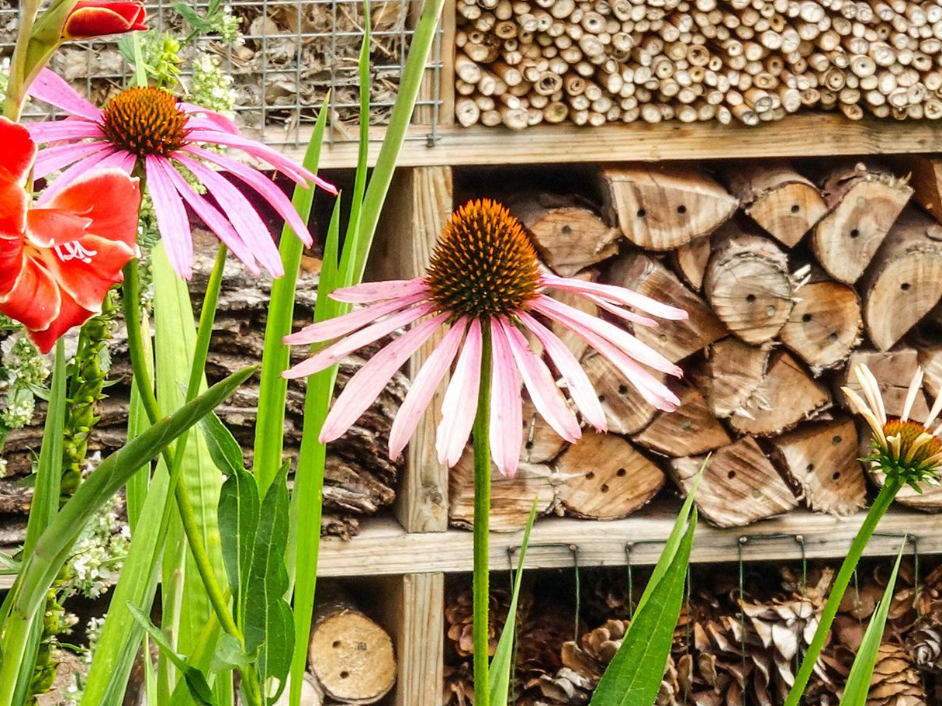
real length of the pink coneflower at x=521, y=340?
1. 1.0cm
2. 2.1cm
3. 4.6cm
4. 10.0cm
4.
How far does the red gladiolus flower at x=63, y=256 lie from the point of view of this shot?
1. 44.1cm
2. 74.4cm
2.
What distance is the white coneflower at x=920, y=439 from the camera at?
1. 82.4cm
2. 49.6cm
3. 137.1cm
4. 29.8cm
1.
